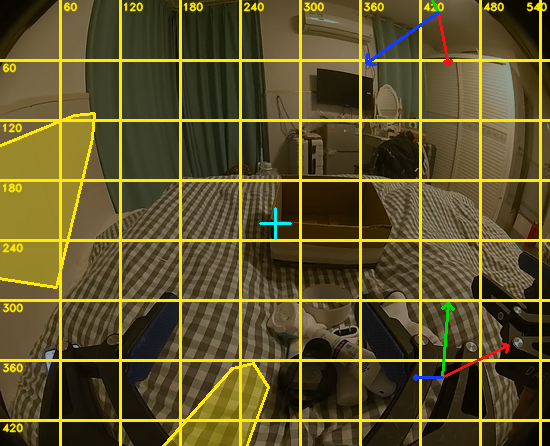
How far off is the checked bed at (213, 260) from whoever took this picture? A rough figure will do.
33 centimeters.
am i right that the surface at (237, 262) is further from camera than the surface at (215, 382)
Yes.
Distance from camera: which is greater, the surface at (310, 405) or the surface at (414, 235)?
The surface at (414, 235).
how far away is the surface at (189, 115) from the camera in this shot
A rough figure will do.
186 centimeters.
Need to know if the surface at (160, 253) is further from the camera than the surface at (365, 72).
No.
